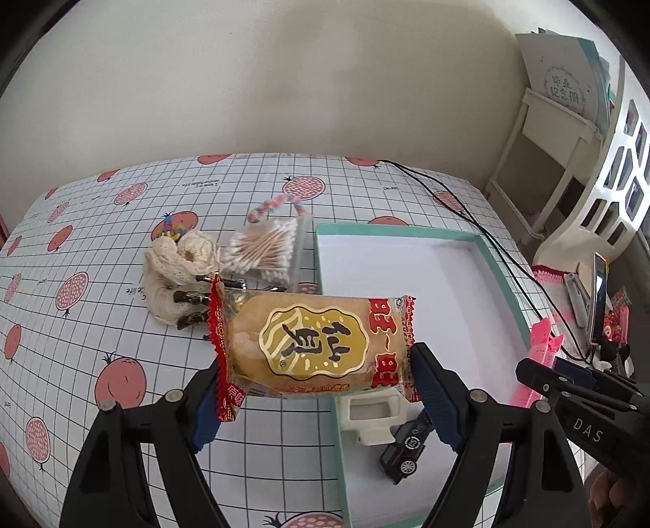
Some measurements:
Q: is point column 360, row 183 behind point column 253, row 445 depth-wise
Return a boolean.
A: true
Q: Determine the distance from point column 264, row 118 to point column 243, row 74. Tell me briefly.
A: The distance is about 10.9 centimetres.
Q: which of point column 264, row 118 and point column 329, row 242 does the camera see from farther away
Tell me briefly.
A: Point column 264, row 118.
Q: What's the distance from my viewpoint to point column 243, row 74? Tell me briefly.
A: Maybe 33.1 centimetres.
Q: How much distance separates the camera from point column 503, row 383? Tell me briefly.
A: That's 20.8 centimetres.
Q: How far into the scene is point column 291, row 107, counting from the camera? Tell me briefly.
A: It's about 41.8 centimetres away.
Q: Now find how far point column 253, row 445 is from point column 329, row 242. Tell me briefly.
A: 23.2 centimetres
